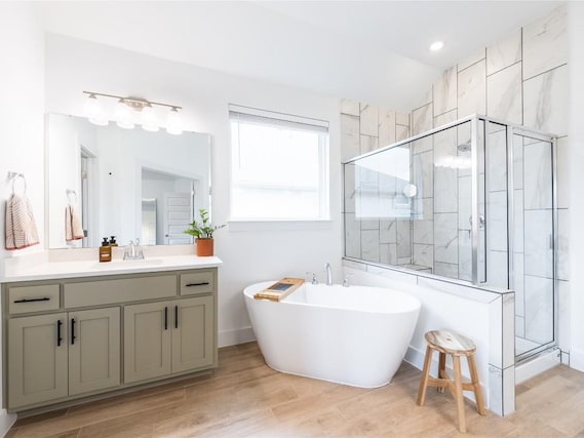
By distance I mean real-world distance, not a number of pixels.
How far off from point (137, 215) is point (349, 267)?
2.13 meters

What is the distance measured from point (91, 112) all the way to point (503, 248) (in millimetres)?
3293

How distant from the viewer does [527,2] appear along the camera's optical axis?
7.56 ft

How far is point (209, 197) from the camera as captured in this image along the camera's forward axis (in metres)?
2.57

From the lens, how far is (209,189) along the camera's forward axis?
257cm

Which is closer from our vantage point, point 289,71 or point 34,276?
point 34,276

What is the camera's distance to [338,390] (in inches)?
76.6

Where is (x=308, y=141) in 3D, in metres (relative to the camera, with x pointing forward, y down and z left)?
(3.12, -0.86, -0.18)

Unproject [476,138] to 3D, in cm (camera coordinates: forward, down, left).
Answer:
(192, -54, -124)

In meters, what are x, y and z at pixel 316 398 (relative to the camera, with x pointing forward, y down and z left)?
(1.86, 1.19, -0.16)

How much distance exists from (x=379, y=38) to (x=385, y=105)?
86 cm

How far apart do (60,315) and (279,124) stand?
92.6 inches

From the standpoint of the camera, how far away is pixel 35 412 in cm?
168

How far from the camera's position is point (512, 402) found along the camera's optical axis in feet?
5.69

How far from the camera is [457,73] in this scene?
123 inches

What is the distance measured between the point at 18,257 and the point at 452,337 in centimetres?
278

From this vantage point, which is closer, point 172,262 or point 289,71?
point 172,262

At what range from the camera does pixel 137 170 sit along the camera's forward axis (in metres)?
2.33

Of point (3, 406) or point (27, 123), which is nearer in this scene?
point (3, 406)

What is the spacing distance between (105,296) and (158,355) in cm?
53

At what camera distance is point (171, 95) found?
2.46 metres

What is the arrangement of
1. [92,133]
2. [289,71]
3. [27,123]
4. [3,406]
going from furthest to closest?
1. [289,71]
2. [92,133]
3. [27,123]
4. [3,406]

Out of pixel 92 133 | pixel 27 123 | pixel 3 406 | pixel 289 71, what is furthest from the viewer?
pixel 289 71
